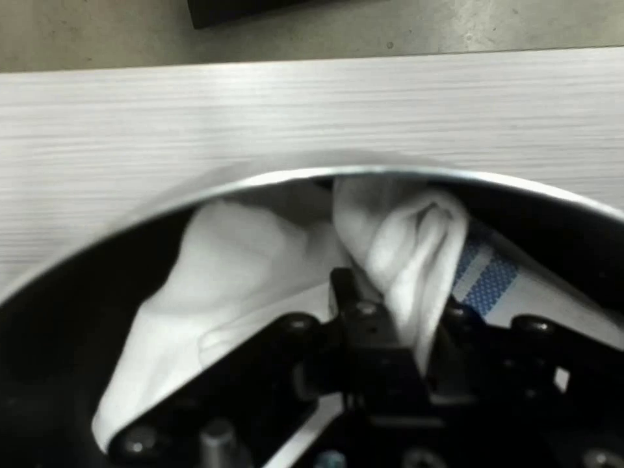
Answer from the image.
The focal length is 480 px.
Q1. the depth at the towel located at column 240, row 279?
A: 6.8 inches B: 3.3 inches
A1. A

Q2. the depth at the spot at pixel column 72, row 205?
A: 34.4 inches B: 7.6 inches C: 16.2 inches D: 73.3 inches
A2. B

Q3. the depth at the spot at pixel column 408, row 221?
A: 5.9 inches B: 9.0 inches
A3. A

Q4. the depth at the spot at pixel column 83, row 170?
A: 5.1 inches B: 7.5 inches
A4. B

Q5. the depth at the spot at pixel column 295, row 366?
A: 7.5 inches B: 4.2 inches C: 13.4 inches
A5. B

Q6. the depth at the spot at pixel column 580, row 176?
A: 7.9 inches B: 4.7 inches
A6. A

Q7. Quick one: depth of the spot at pixel column 556, row 51?
A: 7.4 inches B: 12.6 inches C: 4.3 inches
A7. A

